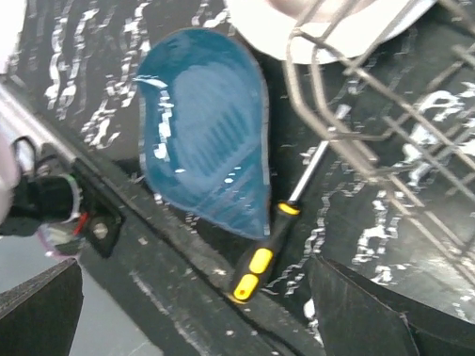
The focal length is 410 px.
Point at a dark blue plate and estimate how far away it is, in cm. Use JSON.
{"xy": [200, 80], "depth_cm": 37.7}
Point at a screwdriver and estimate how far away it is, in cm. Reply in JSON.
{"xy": [256, 263], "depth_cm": 35.0}
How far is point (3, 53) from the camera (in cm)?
66.0
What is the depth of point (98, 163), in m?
0.52
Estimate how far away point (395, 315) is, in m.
0.09
